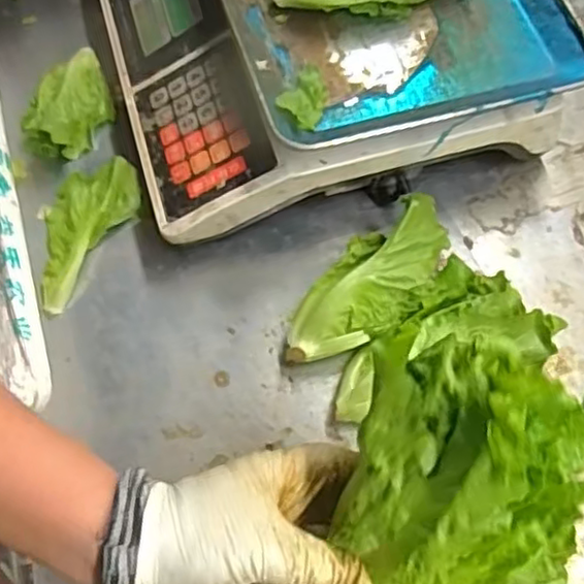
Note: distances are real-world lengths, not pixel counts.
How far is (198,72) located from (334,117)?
0.411 ft

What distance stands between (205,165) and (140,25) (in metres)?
0.158

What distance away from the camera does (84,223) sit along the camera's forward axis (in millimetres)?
518

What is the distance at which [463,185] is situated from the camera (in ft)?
1.811

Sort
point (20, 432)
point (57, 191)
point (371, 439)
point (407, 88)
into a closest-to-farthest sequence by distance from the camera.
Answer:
point (371, 439) → point (20, 432) → point (407, 88) → point (57, 191)

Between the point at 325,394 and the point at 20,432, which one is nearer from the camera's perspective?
the point at 20,432

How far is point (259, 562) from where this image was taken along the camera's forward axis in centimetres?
31.0

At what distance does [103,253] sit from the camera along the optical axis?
1.749 ft

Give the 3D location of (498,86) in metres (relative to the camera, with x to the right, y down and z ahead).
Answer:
(0.144, -0.144, 0.477)

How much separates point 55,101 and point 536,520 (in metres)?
0.476

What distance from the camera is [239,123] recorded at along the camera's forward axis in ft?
1.612

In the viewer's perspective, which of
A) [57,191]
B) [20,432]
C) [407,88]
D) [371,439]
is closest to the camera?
[371,439]

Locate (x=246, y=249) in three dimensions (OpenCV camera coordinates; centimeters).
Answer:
(-3.6, -3.4, 53.8)

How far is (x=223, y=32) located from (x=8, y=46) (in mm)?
229

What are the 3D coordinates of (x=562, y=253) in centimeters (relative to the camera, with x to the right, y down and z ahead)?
(21.2, -3.1, 54.1)

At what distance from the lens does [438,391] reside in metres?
0.295

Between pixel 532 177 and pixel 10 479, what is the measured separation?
0.443 meters

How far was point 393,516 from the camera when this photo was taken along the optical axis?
29.6 centimetres

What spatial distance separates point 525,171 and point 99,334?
0.360 meters

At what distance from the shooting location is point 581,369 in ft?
1.658

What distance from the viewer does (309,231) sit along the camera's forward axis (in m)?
0.540

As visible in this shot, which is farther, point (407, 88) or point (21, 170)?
point (21, 170)

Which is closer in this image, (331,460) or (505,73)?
(331,460)
